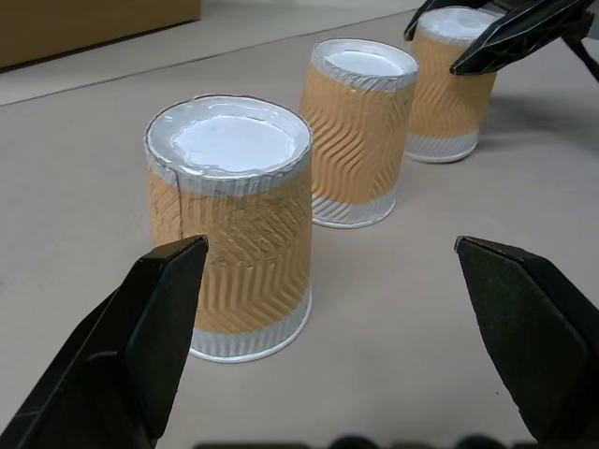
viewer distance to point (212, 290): 5 inches
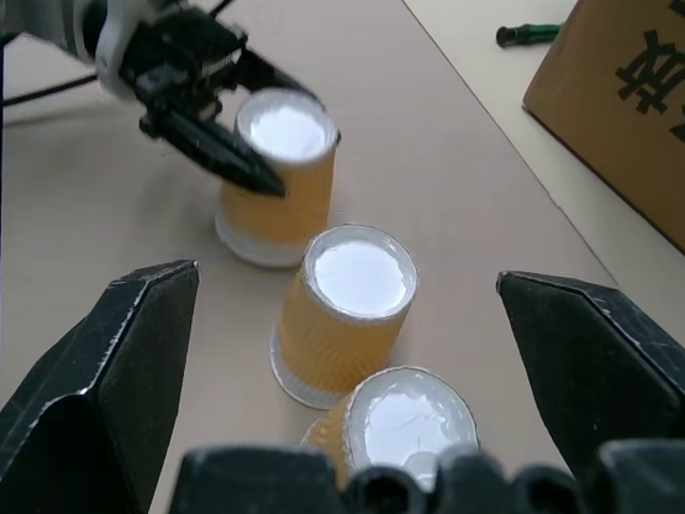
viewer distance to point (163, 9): 9 inches
